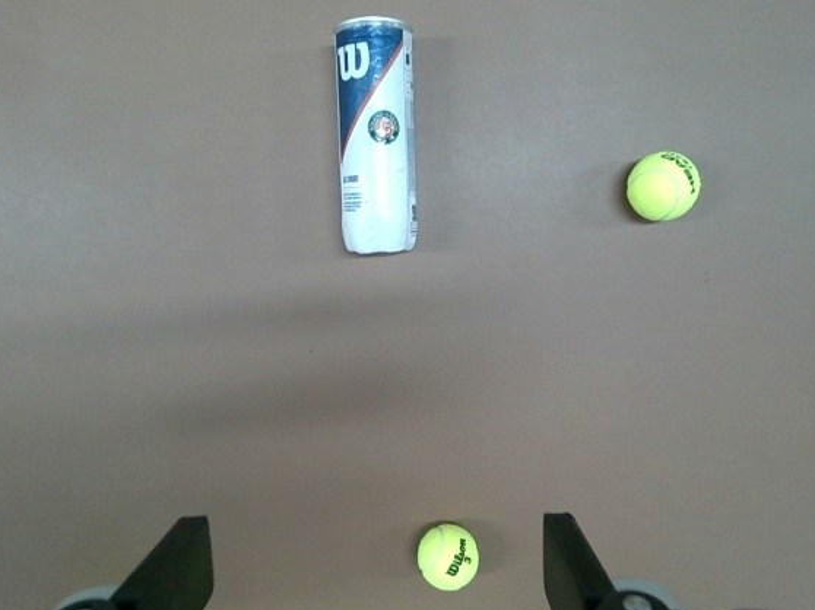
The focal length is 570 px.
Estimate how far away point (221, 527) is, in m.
0.670
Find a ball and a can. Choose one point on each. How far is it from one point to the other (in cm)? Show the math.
Ball: at (663, 184), depth ~ 53.6 cm
Can: at (371, 44), depth ~ 50.0 cm
Offset in the image plane ~ 29.9 cm
Depth offset = 53.6 - 50.0 = 3.6 cm
Total distance = sqrt(offset in the image plane**2 + depth offset**2) = sqrt(29.9**2 + 3.6**2) = 30.1 cm
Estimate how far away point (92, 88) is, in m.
0.583
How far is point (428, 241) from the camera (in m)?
0.603
